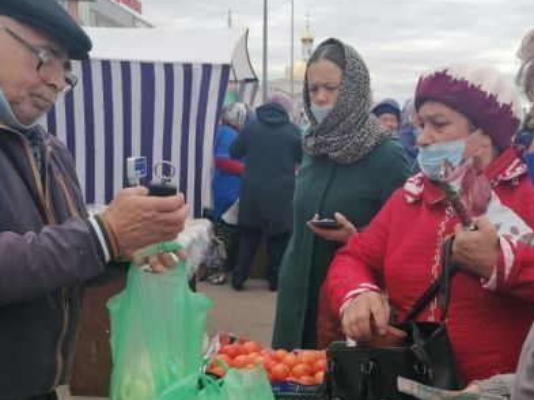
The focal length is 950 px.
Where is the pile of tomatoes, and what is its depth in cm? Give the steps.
Location: (273, 362)
Edge pixels: (216, 355), (324, 369)
Apparent span = √((324 − 216)² + (369 − 355)²) = 109 px
True span ≈ 29.1 cm
Distance = focal length × true span / apparent span = 950 × 29.1 / 109 = 253.6 cm
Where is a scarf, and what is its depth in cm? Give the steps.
Location: (347, 117)
Edge pixels: (337, 162), (358, 52)
Apparent span = √((358 − 337)² + (162 − 52)²) = 112 px
True span ≈ 35.6 cm
Distance = focal length × true span / apparent span = 950 × 35.6 / 112 = 302.0 cm
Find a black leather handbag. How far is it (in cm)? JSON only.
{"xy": [383, 369], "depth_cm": 201.1}
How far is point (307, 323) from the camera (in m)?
3.25
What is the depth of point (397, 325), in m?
2.29
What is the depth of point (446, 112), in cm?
227.4
